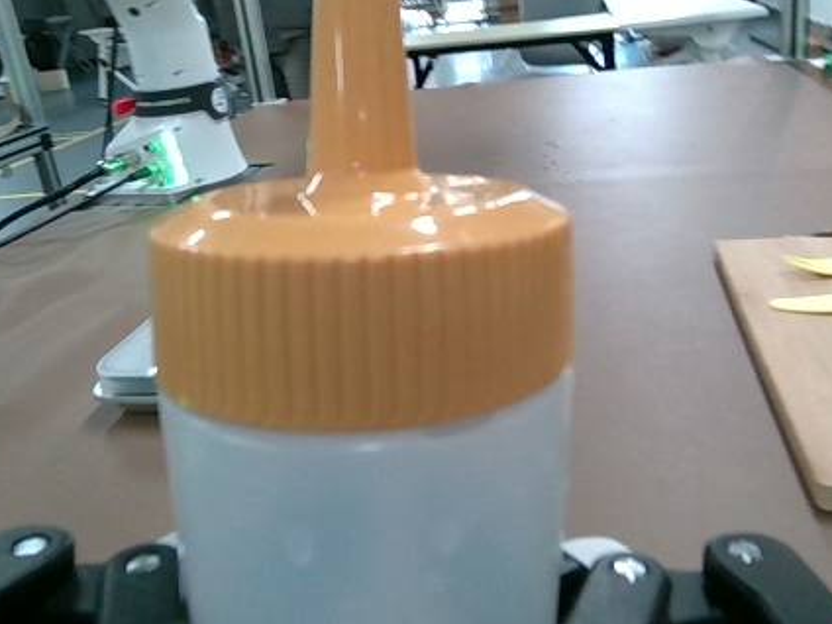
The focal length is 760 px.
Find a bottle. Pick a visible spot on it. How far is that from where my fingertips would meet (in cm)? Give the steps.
Where the fingertips would meet: at (404, 495), depth: about 16.4 cm
Bottle: at (362, 393), depth: about 7.8 cm
Forward = object depth - fingertip depth = 7.8 - 16.4 = -8.6 cm
Right of the fingertips: about 0.1 cm
Down from the fingertips: about -4.2 cm
Total distance = sqrt(forward^2 + right^2 + down^2) = sqrt((-8.6)^2 + 0.1^2 + (-4.2)^2) = 9.6 cm
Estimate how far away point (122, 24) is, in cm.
103.5
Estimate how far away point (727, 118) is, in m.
1.166
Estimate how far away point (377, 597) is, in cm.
8.1
